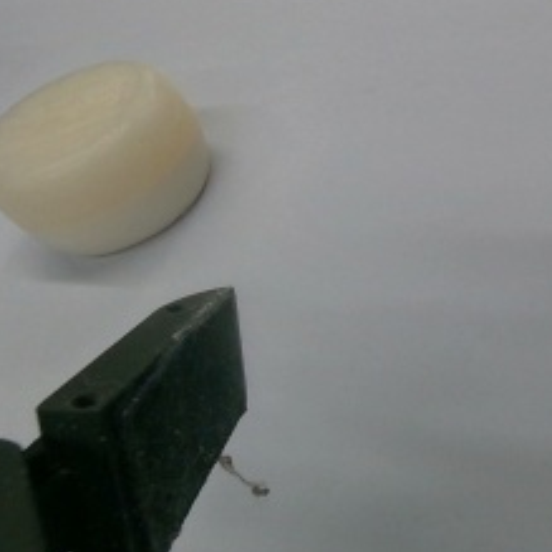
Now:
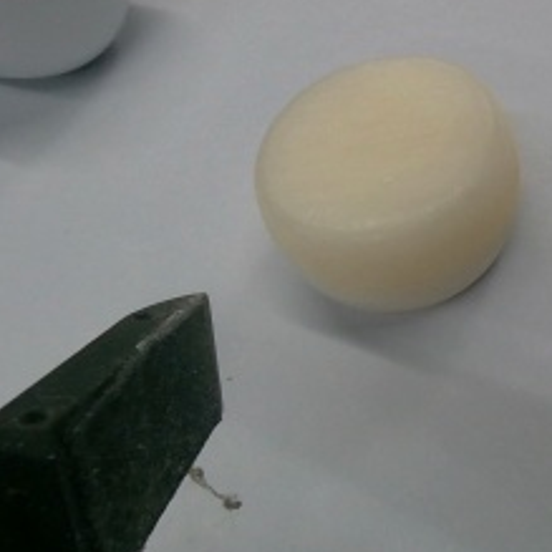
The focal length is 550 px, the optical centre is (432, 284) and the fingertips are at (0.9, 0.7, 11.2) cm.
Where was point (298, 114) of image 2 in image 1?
[13, 113]
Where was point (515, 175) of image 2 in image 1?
[188, 127]
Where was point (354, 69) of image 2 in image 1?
[60, 78]
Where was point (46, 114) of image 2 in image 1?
out of view
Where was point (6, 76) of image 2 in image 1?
out of view
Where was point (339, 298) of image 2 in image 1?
[64, 246]
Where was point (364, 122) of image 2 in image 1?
[59, 106]
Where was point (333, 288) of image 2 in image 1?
[54, 234]
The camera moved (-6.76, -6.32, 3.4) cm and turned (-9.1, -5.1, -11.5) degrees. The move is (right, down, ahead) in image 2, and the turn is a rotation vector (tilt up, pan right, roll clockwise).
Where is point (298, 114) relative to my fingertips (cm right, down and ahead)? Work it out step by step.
In image 1: (13, 113)
Lens distortion: small
Corrected for the turn = (13, 113) rotated by (9.1, 5.1, 11.5) degrees = (109, -53)
Parallax in x = 109 − 298 = -189 px
Pixels from centre = 109 − 432 = -323 px
Depth = (focal length × move right − pixels from centre × move ahead) ÷ parallax = (550 × (-6.76) − (-323) × 3.4) ÷ (-189) = (-3718 − (-1098.2)) ÷ (-189) = -2619.8 ÷ (-189) = 13.9 cm
Right of the camera = (x − centre x) × depth ÷ focal length = (298 − 432) × 13.9 ÷ 550 = -3.4 cm
Down from the camera = (y − centre y) × depth ÷ focal length = (114 − 284) × 13.9 ÷ 550 = -4.3 cm
From the fingertips = (right, down, depth) − fingertips = (-3.4, -4.3, 13.9) − (0.9, 0.7, 11.2) = (-4.3, -5.0, 2.7) cm
Between the fingers? no
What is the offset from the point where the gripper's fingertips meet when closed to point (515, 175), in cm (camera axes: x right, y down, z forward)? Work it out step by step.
In image 1: (188, 127)
Lens distortion: small
Corrected for the turn = (188, 127) rotated by (9.1, 5.1, 11.5) degrees = (276, -9)
Parallax in x = 276 − 515 = -239 px
Pixels from centre = 276 − 432 = -156 px
Depth = (focal length × move right − pixels from centre × move ahead) ÷ parallax = (550 × (-6.76) − (-156) × 3.4) ÷ (-239) = (-3718 − (-530.4)) ÷ (-239) = -3187.6 ÷ (-239) = 13.3 cm
Right of the camera = (x − centre x) × depth ÷ focal length = (515 − 432) × 13.3 ÷ 550 = 2.0 cm
Down from the camera = (y − centre y) × depth ÷ focal length = (175 − 284) × 13.3 ÷ 550 = -2.6 cm
From the fingertips = (right, down, depth) − fingertips = (2.0, -2.6, 13.3) − (0.9, 0.7, 11.2) = (1.1, -3.3, 2.1) cm
Between the fingers? no
